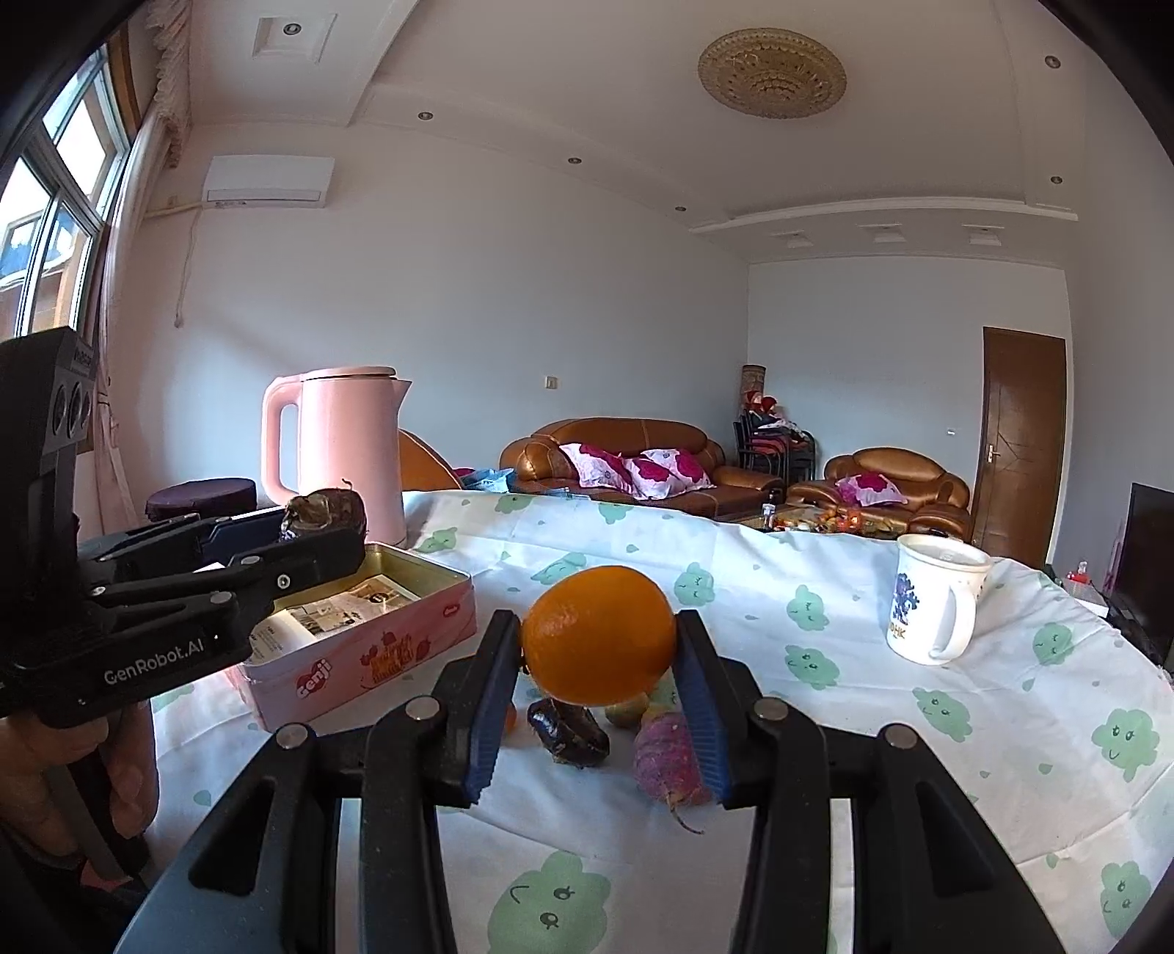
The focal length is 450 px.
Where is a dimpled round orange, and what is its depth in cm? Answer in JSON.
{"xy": [601, 634], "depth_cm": 10.1}
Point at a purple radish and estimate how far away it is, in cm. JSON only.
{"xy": [666, 770], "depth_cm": 17.2}
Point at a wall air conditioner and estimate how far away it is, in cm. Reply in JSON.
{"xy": [291, 190], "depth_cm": 159.9}
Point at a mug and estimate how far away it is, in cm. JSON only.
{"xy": [939, 571], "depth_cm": 27.7}
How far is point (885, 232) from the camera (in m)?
2.77
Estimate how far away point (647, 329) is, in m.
3.59
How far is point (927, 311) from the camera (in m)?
3.00
